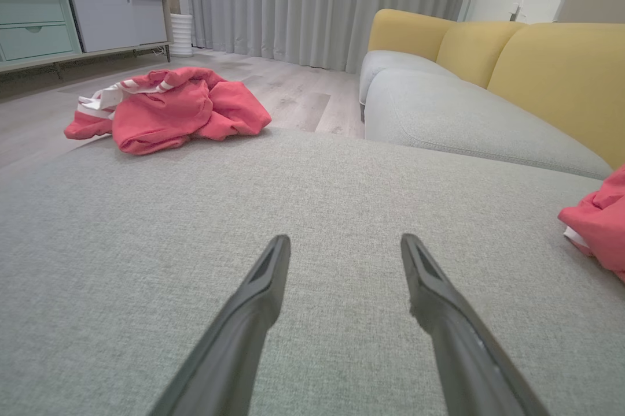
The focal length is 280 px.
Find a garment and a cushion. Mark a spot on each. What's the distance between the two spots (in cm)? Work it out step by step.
Garment: pixel (165, 107), depth ≈ 29.4 cm
Cushion: pixel (429, 111), depth ≈ 72.1 cm
Difference in the image plane ≈ 43.9 cm
Depth difference = 72.1 - 29.4 = 42.7 cm
Distance = √(difference in the image plane² + depth difference²) = √(43.9² + 42.7²) = 61.2 cm
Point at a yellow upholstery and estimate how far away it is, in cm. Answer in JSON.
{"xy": [475, 39], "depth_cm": 171.9}
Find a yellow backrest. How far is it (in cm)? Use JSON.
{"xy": [614, 80], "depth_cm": 74.6}
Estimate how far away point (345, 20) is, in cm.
313.8
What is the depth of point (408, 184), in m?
0.301
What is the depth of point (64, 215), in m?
0.205
